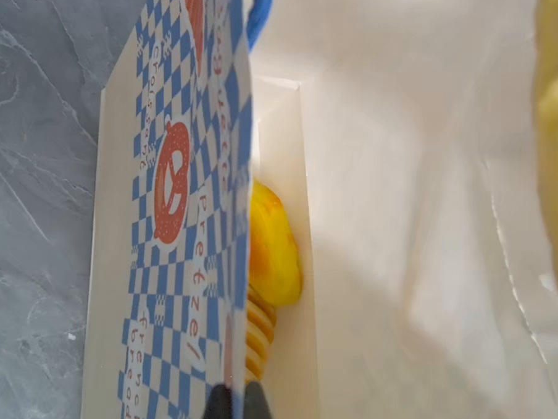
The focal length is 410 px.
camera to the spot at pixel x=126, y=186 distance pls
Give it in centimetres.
approx. 20.6 centimetres
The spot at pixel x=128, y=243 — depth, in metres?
approx. 0.192 metres
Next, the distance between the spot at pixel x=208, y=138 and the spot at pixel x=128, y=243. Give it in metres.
approx. 0.106 metres
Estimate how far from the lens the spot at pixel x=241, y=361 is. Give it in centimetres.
approx. 8.8 centimetres
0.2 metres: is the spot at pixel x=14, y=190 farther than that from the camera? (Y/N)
Y
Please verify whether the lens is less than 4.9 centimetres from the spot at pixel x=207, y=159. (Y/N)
N
